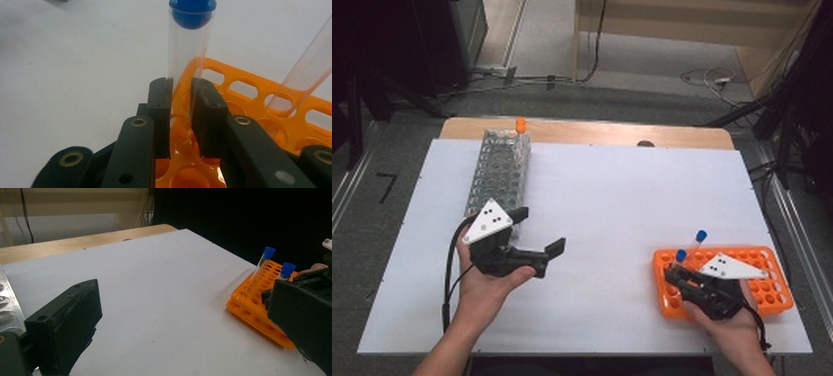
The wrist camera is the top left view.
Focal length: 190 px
From the camera, how far is the tube @ (186,57) in cm? Round it.
7
Going by depth from the camera, is the rack @ (251,83) the nearer one relative to point (315,148)?
no
Can you tell me which is farther away, point (316,138) or point (228,174)?
point (316,138)
distance camera point (162,166)
Measure in cm. Round it.
9
Please estimate how far the tube @ (186,57) lies from point (316,138). Measure in cm. Round it.
8
depth check: point (305,102) vs point (35,36), which is farther
point (35,36)
Checking: how far is point (254,56) from my camera right now in cm? Round it.
20
What's the 3D distance the rack @ (251,83) to point (305,102) in cm? Round it.
3
